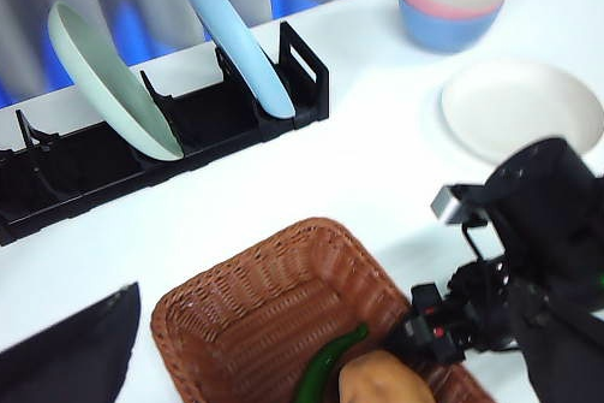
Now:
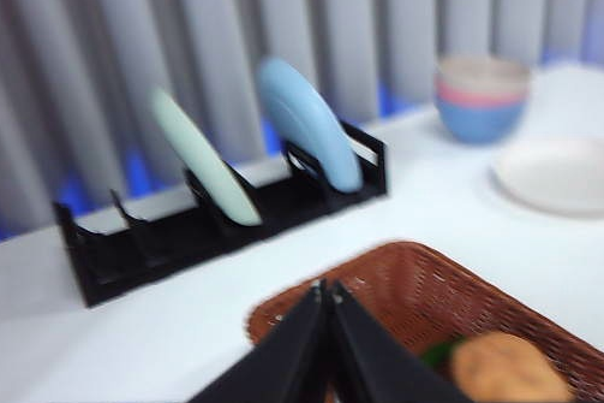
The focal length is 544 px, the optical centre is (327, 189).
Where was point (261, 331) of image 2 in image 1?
[165, 331]
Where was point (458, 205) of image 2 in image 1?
[398, 139]
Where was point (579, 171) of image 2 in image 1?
[532, 104]
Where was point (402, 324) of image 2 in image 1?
[312, 298]
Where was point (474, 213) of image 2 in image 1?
[412, 153]
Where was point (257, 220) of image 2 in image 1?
[181, 153]
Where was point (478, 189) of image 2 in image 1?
[423, 118]
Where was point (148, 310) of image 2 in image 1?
[64, 253]
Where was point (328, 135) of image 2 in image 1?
[259, 71]
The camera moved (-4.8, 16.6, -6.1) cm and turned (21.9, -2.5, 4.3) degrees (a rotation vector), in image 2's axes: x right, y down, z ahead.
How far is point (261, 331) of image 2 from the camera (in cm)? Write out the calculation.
Same point in image 1: (165, 331)
Lens distortion: small
Without the rotation = (165, 331) rotated by (-21.9, 2.5, -4.3) degrees = (182, 602)
Shift in y = 602 − 331 = 271 px
Pixels from centre = 602 − 189 = 413 px
Depth = (focal length × move down − pixels from centre × move ahead) / shift = (544 × 16.6 − 413 × (-6.1)) / 271 = (9030.4 − (-2519.3)) / 271 = 11549.7 / 271 = 42.6 cm
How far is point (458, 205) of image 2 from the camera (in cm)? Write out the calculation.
Same point in image 1: (398, 139)
Lens distortion: small
Without the rotation = (398, 139) rotated by (-21.9, 2.5, -4.3) degrees = (430, 345)
Shift in y = 345 − 205 = 140 px
Pixels from centre = 345 − 189 = 156 px
Depth = (focal length × move down − pixels from centre × move ahead) / shift = (544 × 16.6 − 156 × (-6.1)) / 140 = (9030.4 − (-951.6)) / 140 = 9982 / 140 = 71.3 cm
